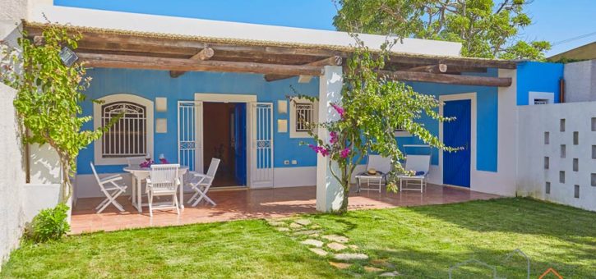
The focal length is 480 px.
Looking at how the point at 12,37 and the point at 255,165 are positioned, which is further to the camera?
the point at 255,165

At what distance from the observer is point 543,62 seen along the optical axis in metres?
10.2

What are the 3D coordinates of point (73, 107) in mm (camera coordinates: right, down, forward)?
(-2879, -406, 6113)

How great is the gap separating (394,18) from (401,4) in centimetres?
86

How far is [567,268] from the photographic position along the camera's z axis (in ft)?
16.3

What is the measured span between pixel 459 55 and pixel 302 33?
434 cm

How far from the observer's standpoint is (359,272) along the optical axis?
479 centimetres

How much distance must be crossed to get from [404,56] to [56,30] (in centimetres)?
541

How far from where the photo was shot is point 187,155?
35.4 ft

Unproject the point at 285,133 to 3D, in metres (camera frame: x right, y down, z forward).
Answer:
(-0.30, -0.15, 11.77)

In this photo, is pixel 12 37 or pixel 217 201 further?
pixel 217 201

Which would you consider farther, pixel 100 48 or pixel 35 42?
pixel 100 48

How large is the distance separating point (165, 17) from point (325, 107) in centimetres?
404

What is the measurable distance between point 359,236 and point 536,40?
1620 centimetres

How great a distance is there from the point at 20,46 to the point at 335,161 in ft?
15.8

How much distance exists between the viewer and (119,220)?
7289 mm

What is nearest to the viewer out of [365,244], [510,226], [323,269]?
[323,269]

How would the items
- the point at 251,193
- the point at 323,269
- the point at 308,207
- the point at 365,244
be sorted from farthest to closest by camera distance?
the point at 251,193 > the point at 308,207 > the point at 365,244 > the point at 323,269

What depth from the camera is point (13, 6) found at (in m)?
5.95

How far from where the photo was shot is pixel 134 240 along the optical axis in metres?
6.03

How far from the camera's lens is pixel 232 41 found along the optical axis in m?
7.12

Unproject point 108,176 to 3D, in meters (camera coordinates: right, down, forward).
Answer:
(-3.98, 0.77, 10.00)

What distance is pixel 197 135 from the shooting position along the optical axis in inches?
427
